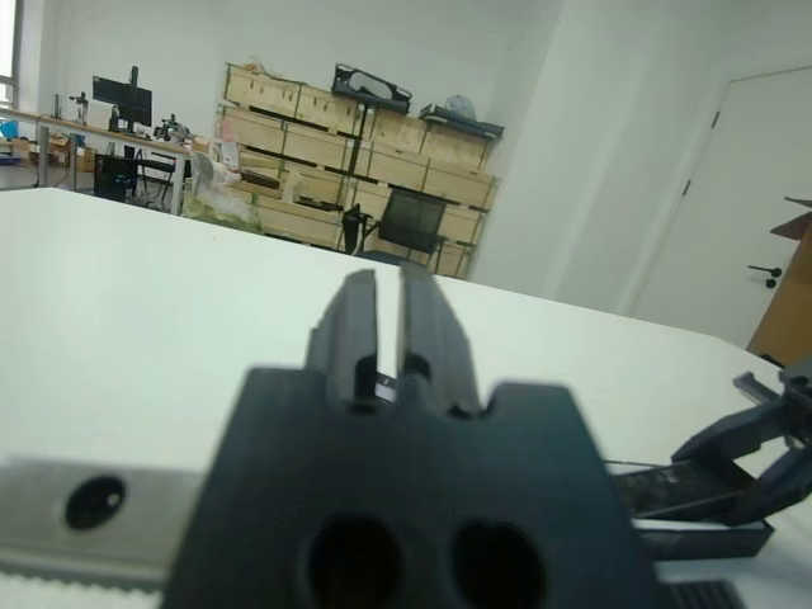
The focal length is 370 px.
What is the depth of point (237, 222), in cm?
255.6
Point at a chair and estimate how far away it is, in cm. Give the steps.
Position in the image: (409, 227)
Edges: (344, 217), (437, 233)
Apparent span = sqrt((437 - 344)^2 + (233 - 217)^2) = 94 px
Physical span: about 76.7 cm
Depth = focal length * physical span / apparent span = 370 * 76.7 / 94 = 301.9 cm
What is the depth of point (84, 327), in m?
0.263
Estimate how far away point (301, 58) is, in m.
3.285
